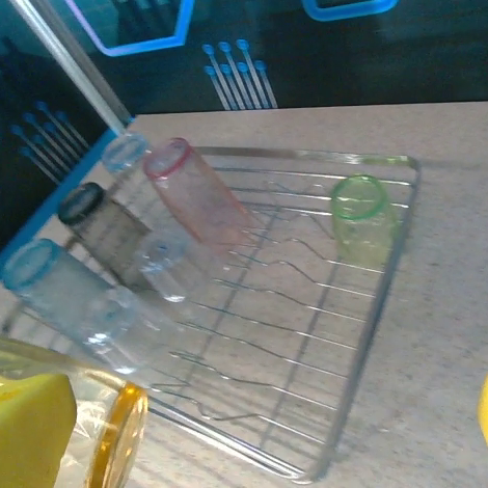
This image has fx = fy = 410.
Which side edge of the frame is the smoky grey tumbler near (x=102, y=219) closest to: left or right? Answer in JSON.
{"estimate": "left"}
If a robot mixed up left and right and fetched what it thought was the left one of the smoky grey tumbler near (x=102, y=219) and the red-pink tumbler near (x=194, y=193) in this image, which would it bring, the smoky grey tumbler near (x=102, y=219) or the red-pink tumbler near (x=194, y=193)? Answer in JSON.
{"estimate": "the red-pink tumbler"}
From the viewpoint of someone looking back toward the camera, is the red-pink tumbler near (x=194, y=193) right of the blue tumbler near (x=55, y=286)? Answer in JSON.
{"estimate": "no"}
To drag a selection box from the center of the blue tumbler near (x=55, y=286) to the center of the red-pink tumbler near (x=194, y=193) in top-origin pixel coordinates, would the y displacement be negative or positive? Answer in JSON.
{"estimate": "negative"}
